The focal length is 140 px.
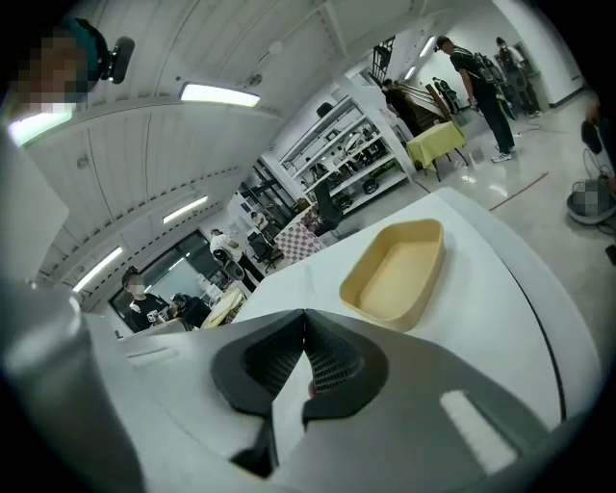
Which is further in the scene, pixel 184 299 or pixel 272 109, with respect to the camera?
pixel 272 109

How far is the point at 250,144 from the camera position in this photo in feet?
10.81

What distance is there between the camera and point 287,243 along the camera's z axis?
2237mm

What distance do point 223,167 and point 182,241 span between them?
2.92m

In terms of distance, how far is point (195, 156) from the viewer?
7.063 ft

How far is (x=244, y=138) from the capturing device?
112.43 inches

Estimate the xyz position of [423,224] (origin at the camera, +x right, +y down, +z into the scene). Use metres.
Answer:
(0.184, -0.026, 0.192)

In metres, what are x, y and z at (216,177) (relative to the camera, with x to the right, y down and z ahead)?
(-2.393, -1.675, 3.302)

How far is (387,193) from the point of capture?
8.751 ft

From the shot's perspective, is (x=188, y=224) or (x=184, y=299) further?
(x=188, y=224)

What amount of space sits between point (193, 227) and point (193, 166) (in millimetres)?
2673

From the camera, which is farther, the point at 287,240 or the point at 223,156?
the point at 223,156

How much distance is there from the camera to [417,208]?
1.007ft

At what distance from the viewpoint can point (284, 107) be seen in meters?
2.67

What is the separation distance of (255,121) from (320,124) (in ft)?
4.81

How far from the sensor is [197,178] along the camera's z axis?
2.79 meters

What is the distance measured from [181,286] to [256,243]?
277.0cm
